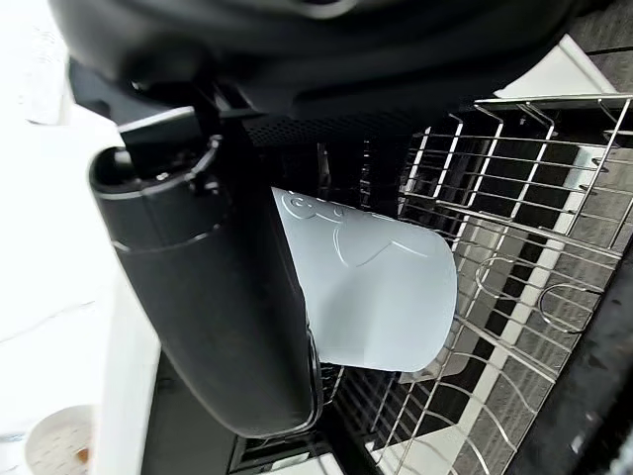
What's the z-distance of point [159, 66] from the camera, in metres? The depth is 0.048 m.
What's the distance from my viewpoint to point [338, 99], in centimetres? Roughly 5.5 cm from the viewpoint.
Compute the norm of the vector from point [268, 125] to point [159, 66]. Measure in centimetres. approx 2.9 cm
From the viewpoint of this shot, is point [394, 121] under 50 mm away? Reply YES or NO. NO
